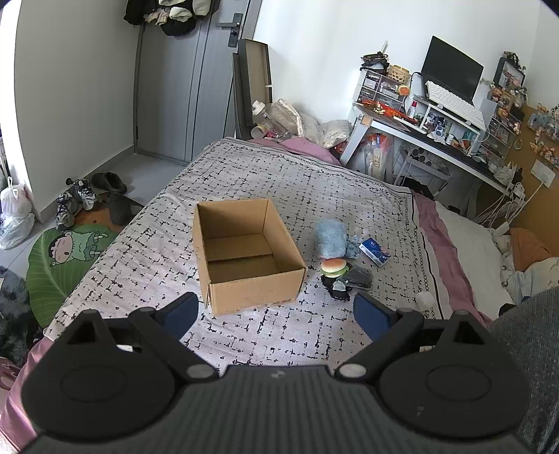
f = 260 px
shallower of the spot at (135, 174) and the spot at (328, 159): spot at (328, 159)
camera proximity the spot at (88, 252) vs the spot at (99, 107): spot at (88, 252)
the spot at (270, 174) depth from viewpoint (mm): 812
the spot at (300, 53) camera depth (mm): 1126
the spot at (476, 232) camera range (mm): 862
